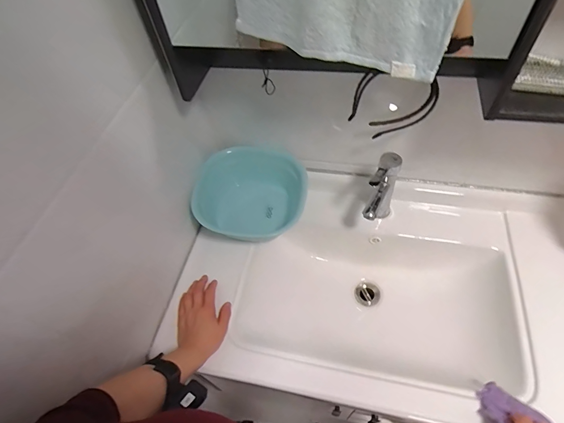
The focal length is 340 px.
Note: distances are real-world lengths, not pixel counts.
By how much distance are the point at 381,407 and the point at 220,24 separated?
2.793 feet

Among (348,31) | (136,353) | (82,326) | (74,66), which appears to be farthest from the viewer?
(136,353)

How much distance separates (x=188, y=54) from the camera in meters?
0.503

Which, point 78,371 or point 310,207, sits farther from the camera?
point 310,207

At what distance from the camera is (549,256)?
69.2 centimetres

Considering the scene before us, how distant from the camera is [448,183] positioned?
761 mm

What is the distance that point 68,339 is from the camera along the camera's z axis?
0.573 metres

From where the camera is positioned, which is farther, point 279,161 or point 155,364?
point 279,161

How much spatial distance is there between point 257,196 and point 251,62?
0.318 metres

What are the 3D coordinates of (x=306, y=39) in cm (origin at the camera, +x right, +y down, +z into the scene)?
(3.0, -21.4, 42.7)

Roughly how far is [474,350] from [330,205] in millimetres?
431

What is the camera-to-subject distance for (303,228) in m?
0.779

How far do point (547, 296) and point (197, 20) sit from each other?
86.8 centimetres

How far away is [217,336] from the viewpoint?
631 mm

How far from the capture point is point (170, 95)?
25.08 inches

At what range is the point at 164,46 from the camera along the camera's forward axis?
1.742 ft

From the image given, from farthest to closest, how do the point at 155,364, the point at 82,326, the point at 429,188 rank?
the point at 429,188, the point at 82,326, the point at 155,364

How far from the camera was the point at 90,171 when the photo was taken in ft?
1.509

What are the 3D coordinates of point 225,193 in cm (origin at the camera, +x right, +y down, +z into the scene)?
(-12.8, -4.1, 77.9)

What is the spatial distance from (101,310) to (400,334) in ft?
2.025

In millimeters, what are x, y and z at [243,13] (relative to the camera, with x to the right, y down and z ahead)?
(-50, -253, 437)

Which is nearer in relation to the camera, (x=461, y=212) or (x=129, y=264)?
(x=129, y=264)

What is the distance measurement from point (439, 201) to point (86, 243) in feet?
2.281
